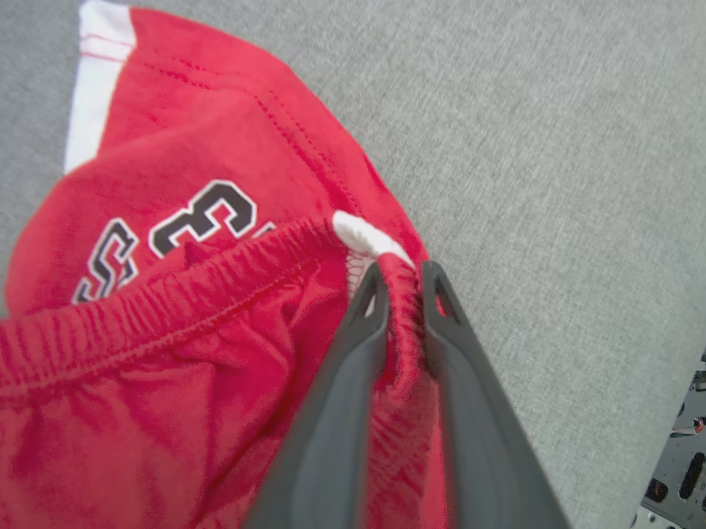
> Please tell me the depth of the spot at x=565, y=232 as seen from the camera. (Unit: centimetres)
14.2 centimetres
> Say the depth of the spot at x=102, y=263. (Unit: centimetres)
12.1 centimetres
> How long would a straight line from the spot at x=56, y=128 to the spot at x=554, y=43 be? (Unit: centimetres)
19.5 centimetres
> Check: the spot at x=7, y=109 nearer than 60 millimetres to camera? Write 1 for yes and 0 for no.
0
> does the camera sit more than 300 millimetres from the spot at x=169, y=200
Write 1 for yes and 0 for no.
0
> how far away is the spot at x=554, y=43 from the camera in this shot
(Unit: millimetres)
143 millimetres
